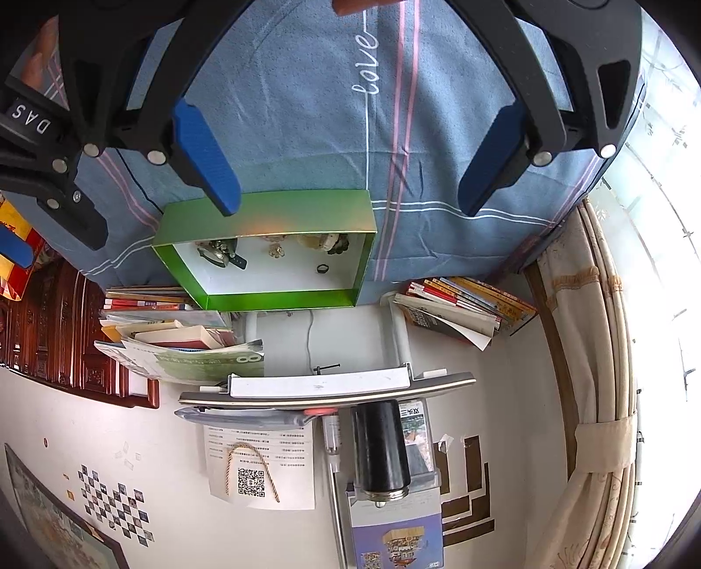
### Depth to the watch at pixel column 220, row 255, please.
36.8cm

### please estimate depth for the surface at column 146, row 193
26.0cm

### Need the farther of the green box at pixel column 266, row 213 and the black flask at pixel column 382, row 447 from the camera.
The black flask

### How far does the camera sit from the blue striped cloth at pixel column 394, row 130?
25.2cm

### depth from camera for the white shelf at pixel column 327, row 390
33.2cm

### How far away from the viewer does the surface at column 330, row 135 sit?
25.3cm

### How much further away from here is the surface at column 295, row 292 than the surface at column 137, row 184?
22.7cm

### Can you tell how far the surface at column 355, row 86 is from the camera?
20.1cm

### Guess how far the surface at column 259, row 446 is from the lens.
43.9cm

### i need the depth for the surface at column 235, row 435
45.0cm

